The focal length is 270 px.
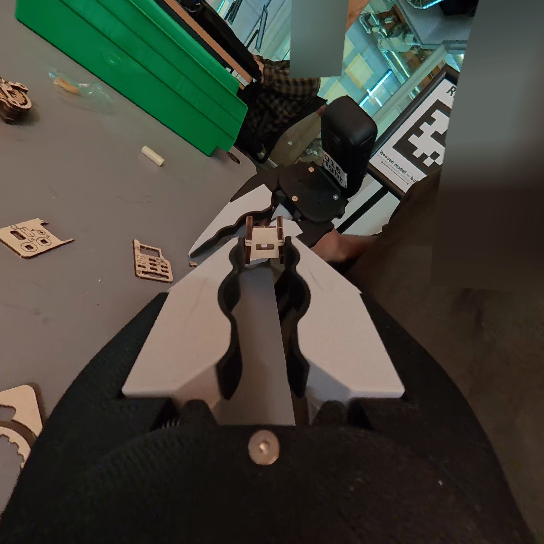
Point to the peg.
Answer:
(192, 264)

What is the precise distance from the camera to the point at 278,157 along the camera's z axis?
4.230 m

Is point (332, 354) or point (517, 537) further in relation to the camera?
point (332, 354)

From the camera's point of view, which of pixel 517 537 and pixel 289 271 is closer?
pixel 517 537

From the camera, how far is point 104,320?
0.515 feet

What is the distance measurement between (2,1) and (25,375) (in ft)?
1.524

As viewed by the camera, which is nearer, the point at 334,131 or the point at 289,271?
the point at 289,271

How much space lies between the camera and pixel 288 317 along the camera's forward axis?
301 mm

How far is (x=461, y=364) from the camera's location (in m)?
0.185

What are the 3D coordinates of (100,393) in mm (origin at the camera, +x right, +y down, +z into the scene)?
(-40, 28, 63)

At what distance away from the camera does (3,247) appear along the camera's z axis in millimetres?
145

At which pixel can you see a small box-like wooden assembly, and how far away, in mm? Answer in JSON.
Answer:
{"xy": [263, 247], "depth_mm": 132}

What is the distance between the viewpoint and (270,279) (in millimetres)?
321

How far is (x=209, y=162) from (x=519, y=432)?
0.457 meters

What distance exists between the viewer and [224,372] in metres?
0.070

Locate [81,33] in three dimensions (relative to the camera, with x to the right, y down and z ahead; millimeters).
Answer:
(-233, -293, 315)

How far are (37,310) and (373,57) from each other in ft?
20.369

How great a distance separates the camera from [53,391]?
0.400 feet

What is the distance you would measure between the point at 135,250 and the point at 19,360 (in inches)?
3.96

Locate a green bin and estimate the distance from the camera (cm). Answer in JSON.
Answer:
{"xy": [130, 41], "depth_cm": 32.4}
